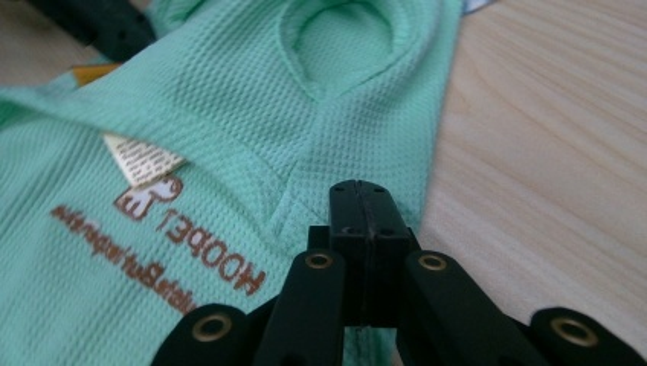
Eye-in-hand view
From where the camera stands, is pixel (241, 34) or pixel (374, 185) closer? Tell me briefly.
Pixel (374, 185), by the look of it.
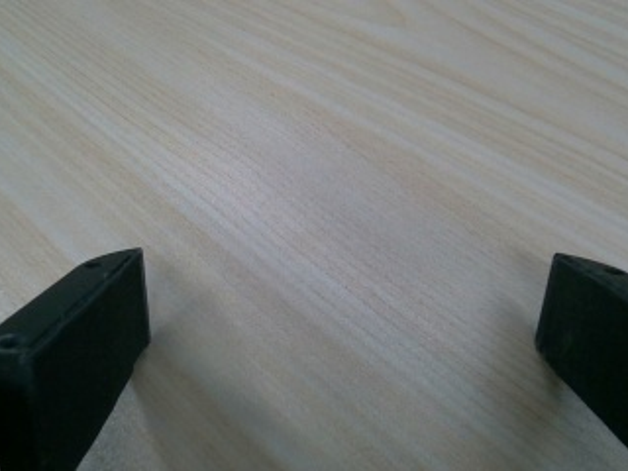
From where the camera stands, is pixel (495, 171) or pixel (515, 381) closer? Tell me briefly.
Pixel (515, 381), by the look of it.
